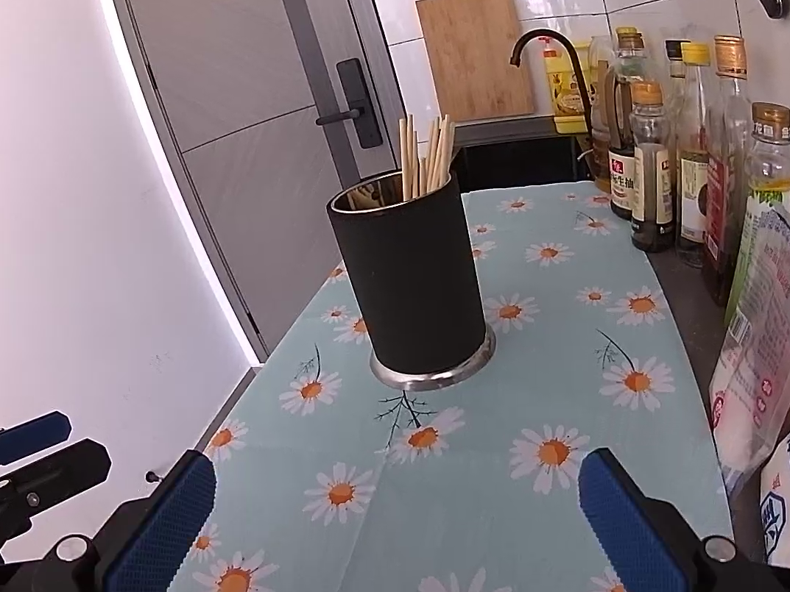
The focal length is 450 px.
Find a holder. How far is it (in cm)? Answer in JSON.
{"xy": [411, 284], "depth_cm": 34.2}
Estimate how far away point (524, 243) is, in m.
0.568
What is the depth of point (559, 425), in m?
0.313
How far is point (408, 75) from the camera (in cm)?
111.2
